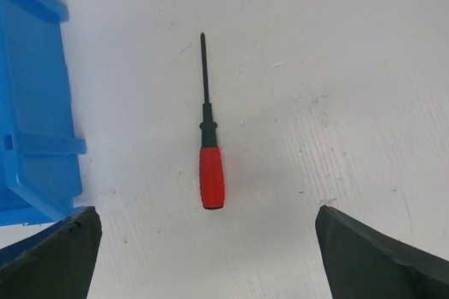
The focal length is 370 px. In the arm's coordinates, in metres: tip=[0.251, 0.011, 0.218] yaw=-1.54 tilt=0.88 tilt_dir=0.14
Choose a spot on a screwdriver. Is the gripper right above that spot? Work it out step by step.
Screwdriver: at (210, 158)
Where the gripper would land: (241, 186)
Error right in the picture ≈ -0.027 m
Error up in the picture ≈ 0.027 m
Picture right, in the arm's axes = (cos(yaw), sin(yaw)) = (cos(-1.54), sin(-1.54)) = (0.031, -1.000)
Picture up, in the arm's axes = (-sin(yaw), cos(yaw)) = (1.000, 0.031)
Move = error right × picture right + error up × picture up = -0.027 × (0.031, -1.000) + 0.027 × (1.000, 0.031) = (0.026, 0.028) m
New position = tip + move = (0.251, 0.011) + (0.026, 0.028) = (0.277, 0.039) m
Length of the move = √(0.026² + 0.028²) = 0.038 m
Lined up (within 0.02 m)? 0.038 ≥ 0.02, so no
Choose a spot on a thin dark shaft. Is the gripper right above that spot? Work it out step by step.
Thin dark shaft: at (205, 81)
Where the gripper would land: (241, 186)
Error right in the picture ≈ -0.033 m
Error up in the picture ≈ 0.101 m
Picture right, in the arm's axes = (cos(yaw), sin(yaw)) = (cos(-1.54), sin(-1.54)) = (0.031, -1.000)
Picture up, in the arm's axes = (-sin(yaw), cos(yaw)) = (1.000, 0.031)
Move = error right × picture right + error up × picture up = -0.033 × (0.031, -1.000) + 0.101 × (1.000, 0.031) = (0.100, 0.036) m
New position = tip + move = (0.251, 0.011) + (0.100, 0.036) = (0.351, 0.047) m
Length of the move = √(0.100² + 0.036²) = 0.106 m
Lined up (within 0.02 m)? 0.106 ≥ 0.02, so no
